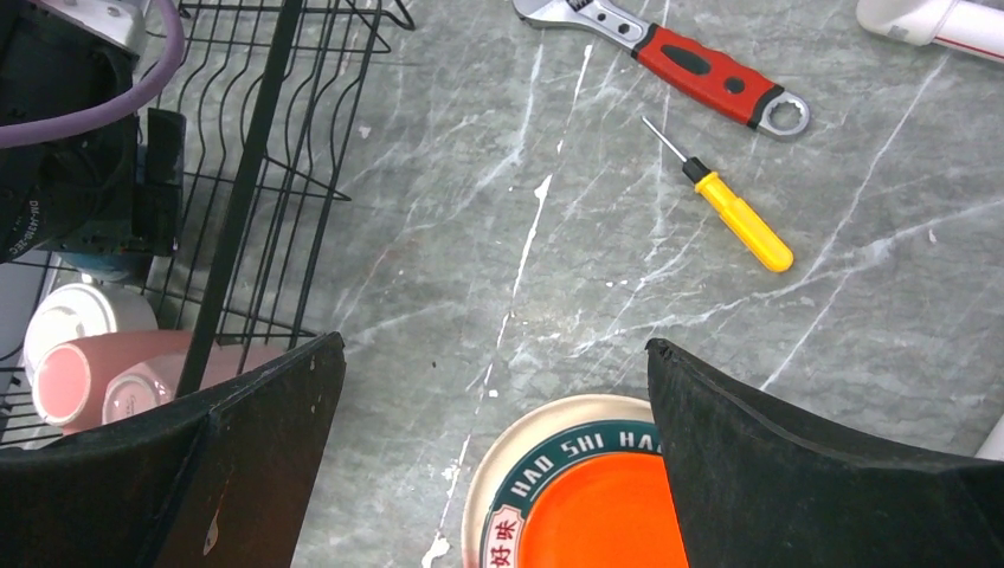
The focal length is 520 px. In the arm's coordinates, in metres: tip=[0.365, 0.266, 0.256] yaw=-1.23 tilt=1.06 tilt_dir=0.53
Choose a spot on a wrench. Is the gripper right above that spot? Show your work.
Wrench: at (695, 68)
Where the gripper would land: (610, 357)
Error right in the image ≈ 0.071 m
Error up in the image ≈ 0.205 m
Image right, in the arm's axes = (cos(yaw), sin(yaw)) = (cos(-1.23), sin(-1.23)) = (0.334, -0.942)
Image up, in the arm's axes = (-sin(yaw), cos(yaw)) = (0.942, 0.334)
Move = error right · image right + error up · image up = 0.071 · (0.334, -0.942) + 0.205 · (0.942, 0.334) = (0.217, 0.002) m
Goal = tip + move = (0.365, 0.266) + (0.217, 0.002) = (0.582, 0.268) m
Length of the move = √(0.217² + 0.002²) = 0.217 m
Lined up (within 0.02 m)? 0.217 ≥ 0.02, so no
